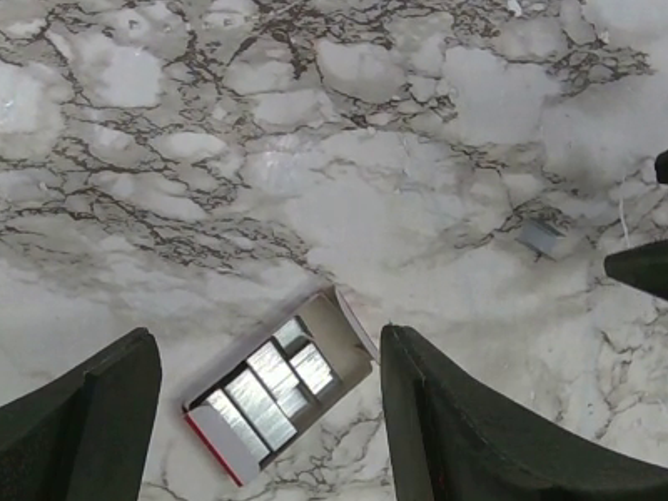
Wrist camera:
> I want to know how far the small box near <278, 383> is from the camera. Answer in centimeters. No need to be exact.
It's roughly 25 cm from the lens.
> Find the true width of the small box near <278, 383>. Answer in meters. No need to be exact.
About 0.04 m, judging by the image.
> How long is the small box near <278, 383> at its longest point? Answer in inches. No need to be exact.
I'd guess 3 in.
